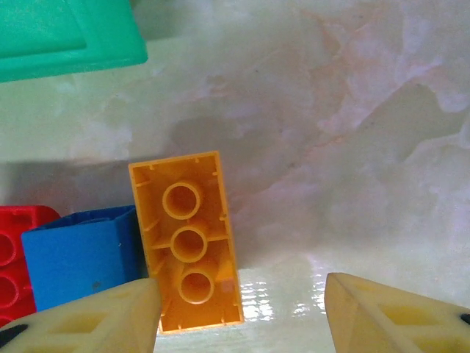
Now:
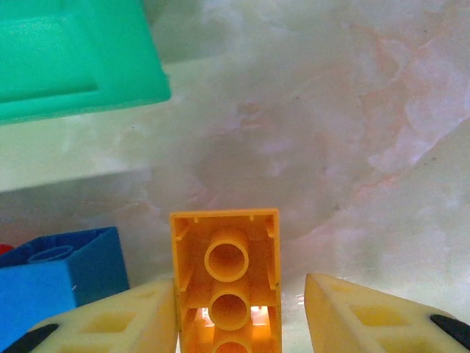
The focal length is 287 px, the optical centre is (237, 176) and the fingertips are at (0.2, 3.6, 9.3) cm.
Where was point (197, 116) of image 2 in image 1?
[172, 86]
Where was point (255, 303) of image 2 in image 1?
[212, 238]
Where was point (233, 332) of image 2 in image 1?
[194, 264]
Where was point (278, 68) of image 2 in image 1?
[241, 46]
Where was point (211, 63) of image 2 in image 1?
[184, 41]
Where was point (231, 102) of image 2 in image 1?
[201, 74]
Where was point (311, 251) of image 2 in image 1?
[271, 204]
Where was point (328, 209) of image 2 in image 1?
[285, 167]
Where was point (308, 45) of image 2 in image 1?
[265, 27]
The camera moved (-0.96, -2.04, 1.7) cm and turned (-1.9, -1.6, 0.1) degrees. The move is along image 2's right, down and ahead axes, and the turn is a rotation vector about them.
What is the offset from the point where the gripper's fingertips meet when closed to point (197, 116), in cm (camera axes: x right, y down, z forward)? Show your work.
Same point in image 1: (172, 86)
Lens distortion: small
Without the rotation = (172, 86) rotated by (1.9, 1.6, -0.1) degrees = (180, 76)
Parallax in y = 76 − 116 = -40 px
Pixels from centre = 76 − 176 = -100 px
Depth = (focal length × move down − pixels from centre × move ahead) ÷ parallax = (287 × (-2.04) − (-100) × 1.7) ÷ (-40) = (-585.48 − (-170)) ÷ (-40) = -415.48 ÷ (-40) = 10.4 cm
Right of the camera = (x − centre x) × depth ÷ focal length = (197 − 237) × 10.4 ÷ 287 = -1.4 cm
Down from the camera = (y − centre y) × depth ÷ focal length = (116 − 176) × 10.4 ÷ 287 = -2.2 cm
From the fingertips = (right, down, depth) − fingertips = (-1.4, -2.2, 10.4) − (0.2, 3.6, 9.3) = (-1.6, -5.8, 1.1) cm
If I closed now, would that point be between the fingertips? no
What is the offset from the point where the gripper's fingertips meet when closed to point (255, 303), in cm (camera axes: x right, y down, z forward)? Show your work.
Same point in image 1: (212, 238)
Lens distortion: small
Without the rotation = (212, 238) rotated by (1.9, 1.6, -0.1) degrees = (220, 228)
Parallax in y = 228 − 303 = -75 px
Pixels from centre = 228 − 176 = 52 px
Depth = (focal length × move down − pixels from centre × move ahead) ÷ parallax = (287 × (-2.04) − 52 × 1.7) ÷ (-75) = (-585.48 − 88.4) ÷ (-75) = -673.88 ÷ (-75) = 9.0 cm
Right of the camera = (x − centre x) × depth ÷ focal length = (255 − 237) × 9.0 ÷ 287 = 0.6 cm
Down from the camera = (y − centre y) × depth ÷ focal length = (303 − 176) × 9.0 ÷ 287 = 4.0 cm
From the fingertips = (right, down, depth) − fingertips = (0.6, 4.0, 9.0) − (0.2, 3.6, 9.3) = (0.4, 0.4, -0.3) cm
If I closed now, would that point be between the fingertips? yes
